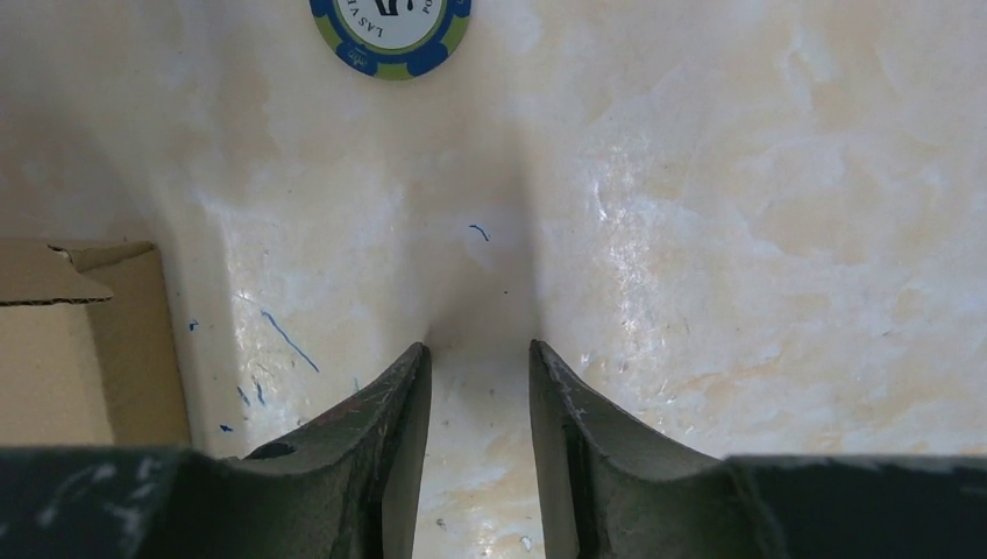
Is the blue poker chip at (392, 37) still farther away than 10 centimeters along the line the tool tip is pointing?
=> nope
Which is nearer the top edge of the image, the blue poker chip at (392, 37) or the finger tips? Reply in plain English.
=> The blue poker chip at (392, 37) is closer to the top edge than the finger tips.
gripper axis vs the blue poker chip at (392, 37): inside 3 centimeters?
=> nope
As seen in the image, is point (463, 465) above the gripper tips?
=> Nope.
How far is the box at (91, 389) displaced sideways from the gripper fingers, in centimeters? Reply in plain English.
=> Compared with the fingertips, the box at (91, 389) sits off to the side by 9 centimeters left.
